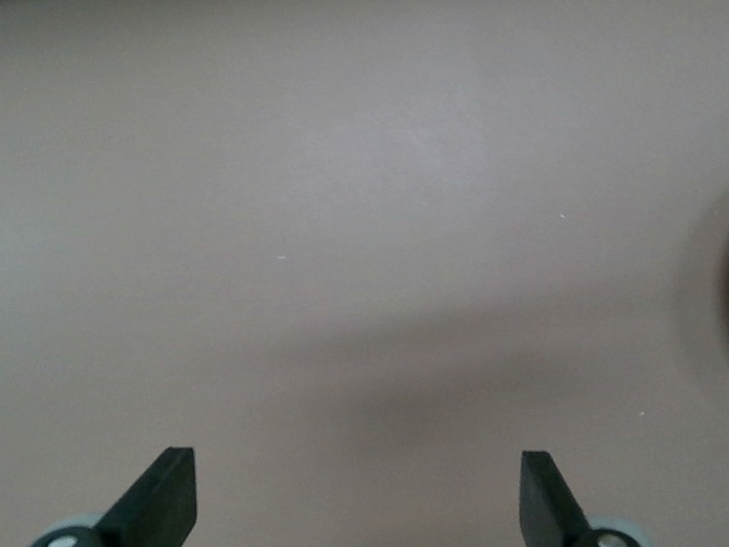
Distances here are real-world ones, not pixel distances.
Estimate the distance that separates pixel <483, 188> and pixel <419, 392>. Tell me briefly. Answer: roughly 21.1 cm
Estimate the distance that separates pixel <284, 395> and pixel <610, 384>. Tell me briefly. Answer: roughly 32.3 cm
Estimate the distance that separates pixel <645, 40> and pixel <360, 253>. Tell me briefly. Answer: roughly 33.8 cm
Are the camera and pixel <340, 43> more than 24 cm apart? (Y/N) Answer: Y.
